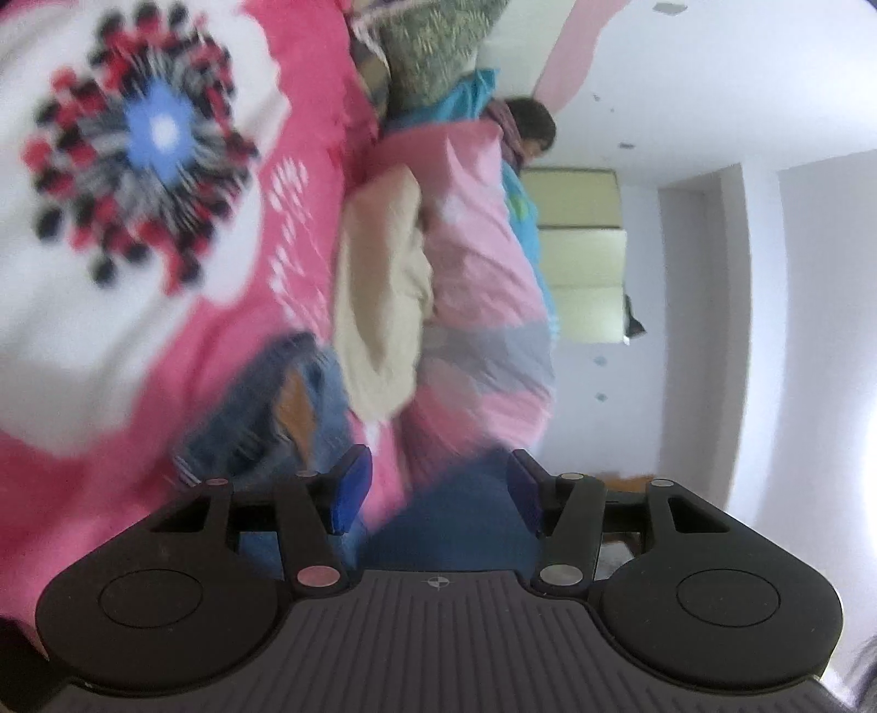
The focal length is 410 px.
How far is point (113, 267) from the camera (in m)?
0.10
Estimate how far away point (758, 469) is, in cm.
205.8
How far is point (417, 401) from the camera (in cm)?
75.3
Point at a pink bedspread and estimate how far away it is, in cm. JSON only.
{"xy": [307, 137], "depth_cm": 28.9}
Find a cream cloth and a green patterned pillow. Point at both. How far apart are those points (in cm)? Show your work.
Cream cloth: pixel (379, 296), depth ~ 42.4 cm
Green patterned pillow: pixel (432, 43), depth ~ 42.1 cm
Gap in the image plane ~ 35.2 cm
Depth gap = 42.4 - 42.1 = 0.3 cm
Distance = sqrt(gap in the image plane**2 + depth gap**2) = sqrt(35.2**2 + 0.3**2) = 35.2 cm
